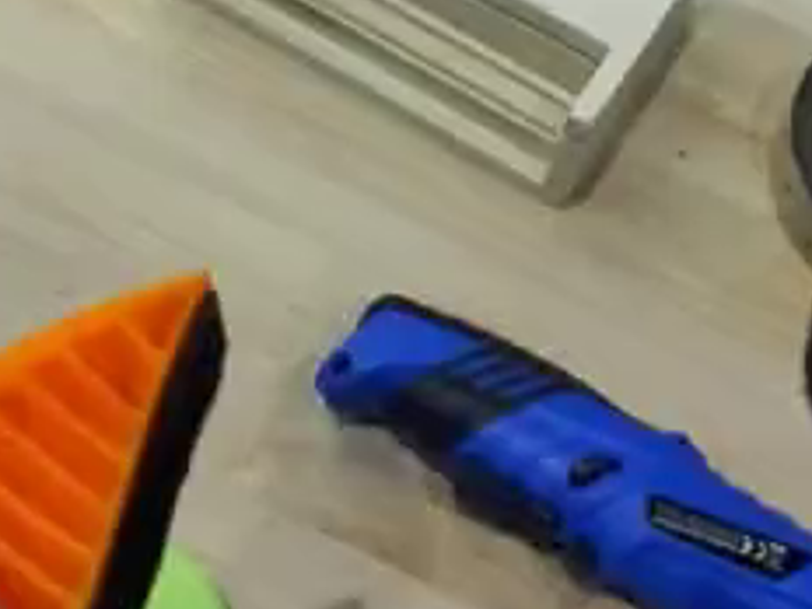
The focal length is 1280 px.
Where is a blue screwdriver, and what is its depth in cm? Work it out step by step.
Pixel: (614, 505)
Endpoints: (578, 575), (665, 431)
Apparent size = sqrt((665 - 578)^2 + (575 - 431)^2) = 168 px
True size: about 5.1 cm
Depth = focal length * true size / apparent size = 1280 * 5.1 / 168 = 38.9 cm
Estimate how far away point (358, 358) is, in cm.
39.5
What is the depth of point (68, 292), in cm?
43.0
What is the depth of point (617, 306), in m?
0.455
